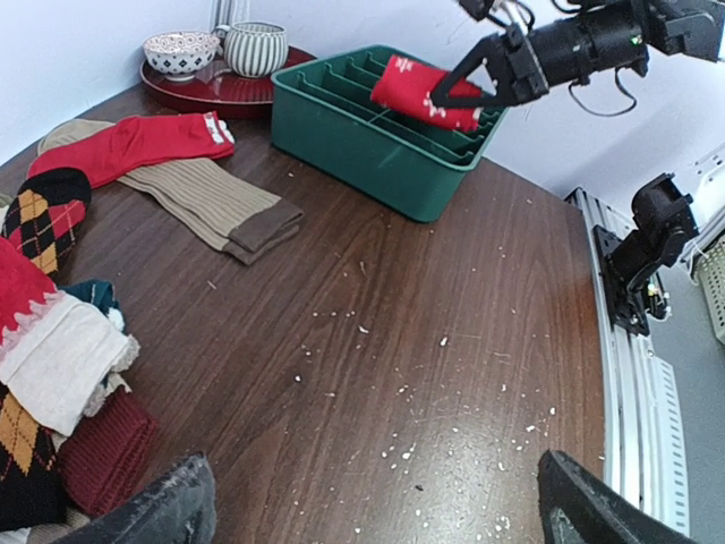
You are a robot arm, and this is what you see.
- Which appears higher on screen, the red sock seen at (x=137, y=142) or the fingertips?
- the red sock seen at (x=137, y=142)
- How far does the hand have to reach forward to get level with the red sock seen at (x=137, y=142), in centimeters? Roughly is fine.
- 29 centimeters
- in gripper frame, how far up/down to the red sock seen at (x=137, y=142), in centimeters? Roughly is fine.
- up 8 centimeters
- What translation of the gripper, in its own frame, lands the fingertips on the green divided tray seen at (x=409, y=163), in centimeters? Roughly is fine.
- right 3 centimeters, up 4 centimeters and forward 30 centimeters
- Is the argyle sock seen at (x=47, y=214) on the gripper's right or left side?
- left
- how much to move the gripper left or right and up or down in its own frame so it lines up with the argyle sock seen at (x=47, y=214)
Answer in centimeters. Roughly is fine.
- left 29 centimeters and up 4 centimeters
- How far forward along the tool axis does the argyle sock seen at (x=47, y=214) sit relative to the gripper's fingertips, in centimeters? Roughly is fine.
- 18 centimeters
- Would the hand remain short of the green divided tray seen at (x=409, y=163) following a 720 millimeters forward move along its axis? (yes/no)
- no
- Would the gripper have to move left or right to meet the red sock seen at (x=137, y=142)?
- left
